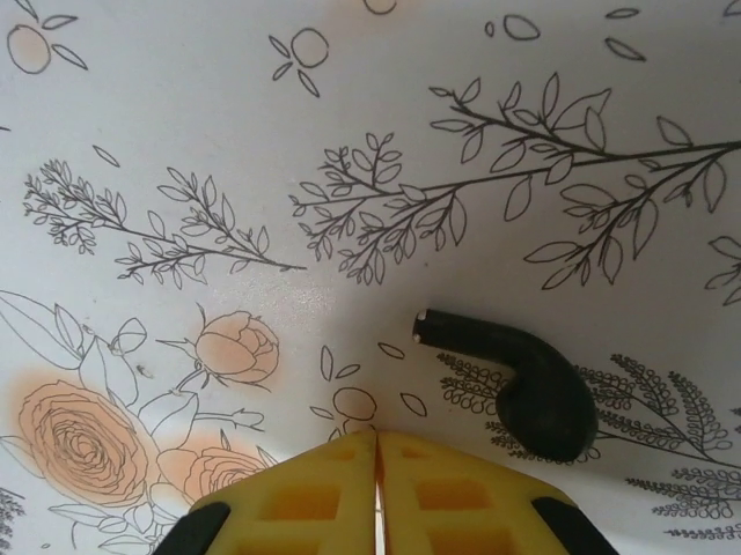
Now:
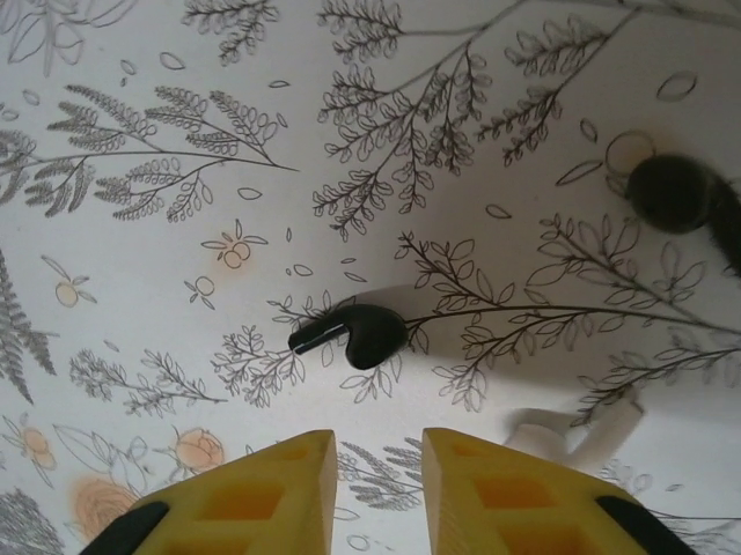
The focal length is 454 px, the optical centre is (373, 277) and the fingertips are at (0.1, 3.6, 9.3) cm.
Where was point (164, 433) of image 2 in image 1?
[182, 314]
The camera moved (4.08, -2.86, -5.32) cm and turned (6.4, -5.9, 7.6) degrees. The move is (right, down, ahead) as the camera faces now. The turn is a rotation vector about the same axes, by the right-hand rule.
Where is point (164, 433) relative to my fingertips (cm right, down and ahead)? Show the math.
Same point in image 1: (182, 314)
Lens distortion: small
Corrected for the turn = (182, 314) rotated by (-6.4, 5.9, -7.6) degrees = (242, 385)
Disparity in x = 242 − 164 = 78 px
Pixels from centre = 242 − 373 = -131 px
Depth = (focal length × move right − pixels from centre × move ahead) ÷ disparity = (454 × 4.08 − (-131) × (-5.32)) ÷ 78 = (1852.32 − 696.92) ÷ 78 = 1155.4 ÷ 78 = 14.8 cm
Right of the camera = (x − centre x) × depth ÷ focal length = (164 − 373) × 14.8 ÷ 454 = -6.8 cm
Down from the camera = (y − centre y) × depth ÷ focal length = (433 − 277) × 14.8 ÷ 454 = 5.1 cm
Offset = (right, down, depth) − fingertips = (-6.8, 5.1, 14.8) − (0.1, 3.6, 9.3) = (-6.9, 1.5, 5.5) cm
Would the fingertips close on that exact spot? no
